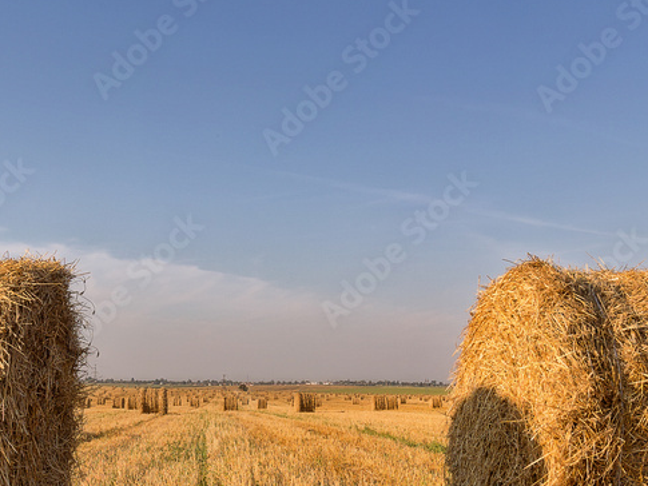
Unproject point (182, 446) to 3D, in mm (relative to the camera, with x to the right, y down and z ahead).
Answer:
(-3699, 5321, 16528)

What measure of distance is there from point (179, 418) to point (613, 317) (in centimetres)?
2563

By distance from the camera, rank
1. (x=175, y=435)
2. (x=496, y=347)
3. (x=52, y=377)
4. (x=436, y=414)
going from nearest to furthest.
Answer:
(x=52, y=377), (x=496, y=347), (x=175, y=435), (x=436, y=414)

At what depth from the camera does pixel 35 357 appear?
5573 millimetres

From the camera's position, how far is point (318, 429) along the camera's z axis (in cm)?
2082

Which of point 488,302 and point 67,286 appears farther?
point 488,302

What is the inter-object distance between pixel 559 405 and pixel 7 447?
481 cm

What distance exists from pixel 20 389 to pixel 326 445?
11409 mm

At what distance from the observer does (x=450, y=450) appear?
25.4 feet

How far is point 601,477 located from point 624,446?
0.36 meters

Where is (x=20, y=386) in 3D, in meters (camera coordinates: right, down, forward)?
(-2.52, 1.20, 5.16)

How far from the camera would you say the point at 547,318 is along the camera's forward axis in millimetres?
6545

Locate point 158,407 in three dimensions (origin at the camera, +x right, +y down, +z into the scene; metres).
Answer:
(-9.42, 9.39, 36.00)

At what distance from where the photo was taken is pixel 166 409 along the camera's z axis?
1459 inches

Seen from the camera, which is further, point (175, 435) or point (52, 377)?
point (175, 435)

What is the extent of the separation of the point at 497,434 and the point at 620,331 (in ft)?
4.99

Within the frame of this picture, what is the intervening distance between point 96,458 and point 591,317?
11494 millimetres

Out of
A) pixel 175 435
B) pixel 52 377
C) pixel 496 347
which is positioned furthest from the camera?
pixel 175 435

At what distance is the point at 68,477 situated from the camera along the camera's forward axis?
239 inches

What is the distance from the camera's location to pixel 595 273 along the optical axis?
740cm

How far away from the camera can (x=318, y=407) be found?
39722mm

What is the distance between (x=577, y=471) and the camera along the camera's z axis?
608cm
